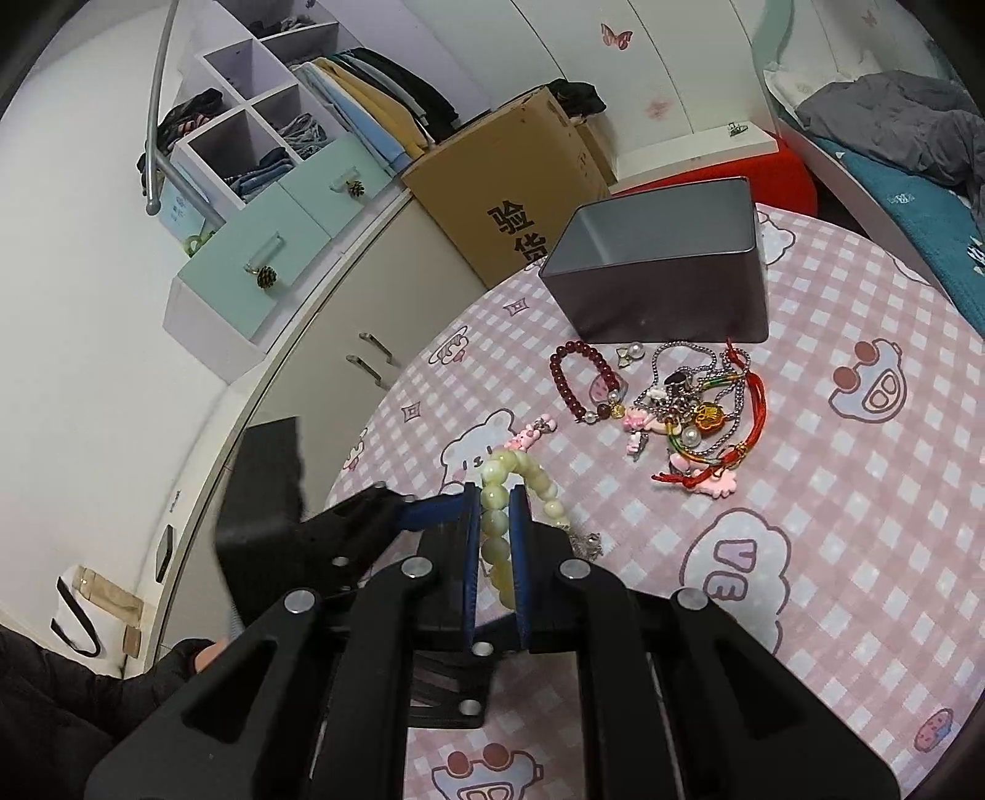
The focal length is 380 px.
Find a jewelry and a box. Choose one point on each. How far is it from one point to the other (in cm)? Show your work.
Jewelry: pixel (614, 407), depth ≈ 23.2 cm
Box: pixel (662, 265), depth ≈ 18.7 cm
Difference in the image plane ≈ 8.1 cm
Depth difference = 23.2 − 18.7 = 4.5 cm
Distance = √(difference in the image plane² + depth difference²) = √(8.1² + 4.5²) = 9.3 cm
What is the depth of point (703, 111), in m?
0.996
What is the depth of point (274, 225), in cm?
75.9
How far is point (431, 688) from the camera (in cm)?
11.4
